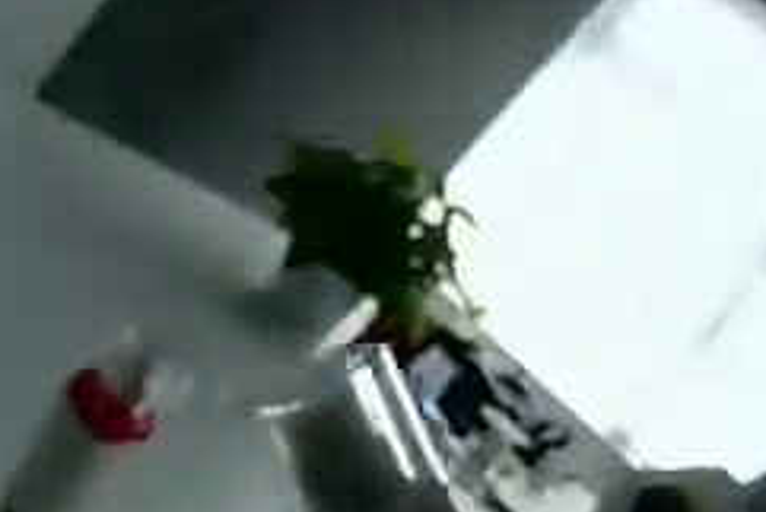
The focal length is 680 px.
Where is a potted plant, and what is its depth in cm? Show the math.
Position in the image: (367, 221)
Opposite edges: (287, 162), (439, 288)
Size in pixels = sqrt((439 - 287)^2 + (288 - 162)^2) = 197 px
Actual size ≈ 32.9 cm
Depth = focal length * actual size / size in pixels = 680 * 32.9 / 197 = 113.6 cm
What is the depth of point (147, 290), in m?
0.782
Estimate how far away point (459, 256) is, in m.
1.198
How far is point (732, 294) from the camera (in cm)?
221.8
